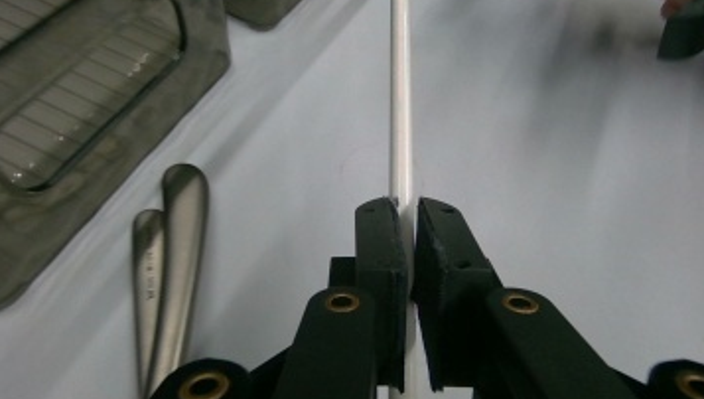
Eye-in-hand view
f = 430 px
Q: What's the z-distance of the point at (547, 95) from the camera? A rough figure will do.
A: 10 inches
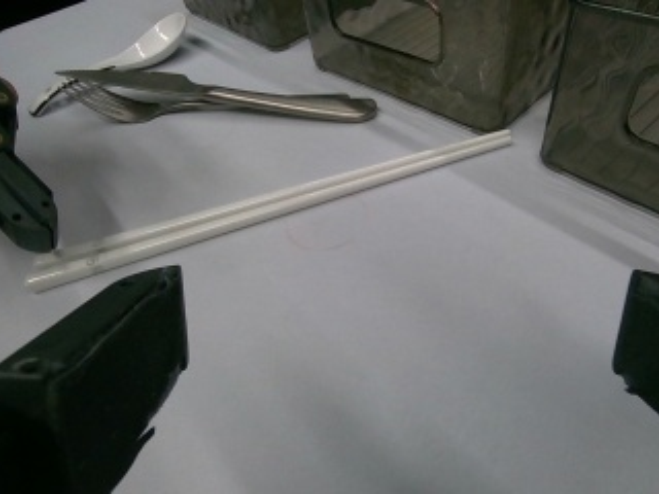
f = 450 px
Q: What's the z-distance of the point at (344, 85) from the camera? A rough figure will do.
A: 11 inches
